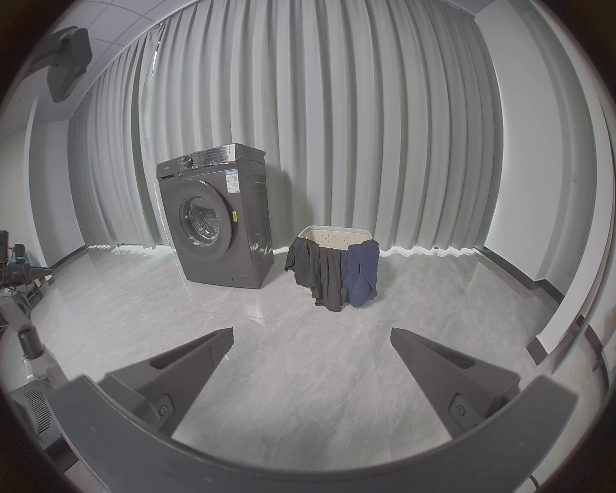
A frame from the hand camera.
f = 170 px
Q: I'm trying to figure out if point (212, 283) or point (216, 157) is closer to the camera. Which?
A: point (216, 157)
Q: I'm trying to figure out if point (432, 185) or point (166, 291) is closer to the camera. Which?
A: point (166, 291)
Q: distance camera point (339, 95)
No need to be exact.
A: 959 millimeters
